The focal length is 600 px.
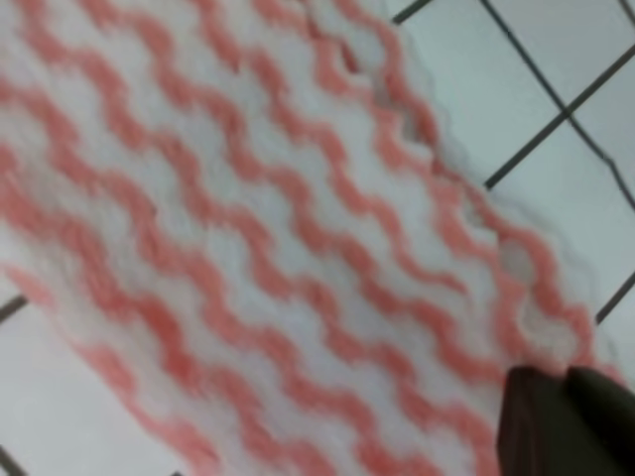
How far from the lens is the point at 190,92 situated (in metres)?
0.151

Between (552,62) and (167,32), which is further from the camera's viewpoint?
(552,62)

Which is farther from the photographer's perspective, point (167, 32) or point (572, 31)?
point (572, 31)

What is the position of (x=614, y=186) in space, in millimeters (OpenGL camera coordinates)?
(101, 23, -200)

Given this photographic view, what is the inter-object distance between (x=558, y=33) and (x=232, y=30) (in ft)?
0.363

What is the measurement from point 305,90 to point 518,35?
8.1 cm

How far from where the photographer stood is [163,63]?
15.1cm

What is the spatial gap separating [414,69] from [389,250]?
0.055 m

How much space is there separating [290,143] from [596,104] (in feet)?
0.360

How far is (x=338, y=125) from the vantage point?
15.9 cm

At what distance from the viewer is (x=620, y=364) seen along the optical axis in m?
0.192

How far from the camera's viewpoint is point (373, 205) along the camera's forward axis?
16.0 cm

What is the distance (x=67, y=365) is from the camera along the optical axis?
14.3cm

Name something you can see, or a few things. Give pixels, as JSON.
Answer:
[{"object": "striped towel", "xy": [249, 228]}]

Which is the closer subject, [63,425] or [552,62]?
[63,425]

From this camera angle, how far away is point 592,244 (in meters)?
0.195

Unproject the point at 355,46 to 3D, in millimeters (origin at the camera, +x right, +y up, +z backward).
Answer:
(14, 59, -170)

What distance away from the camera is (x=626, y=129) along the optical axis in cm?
20.4
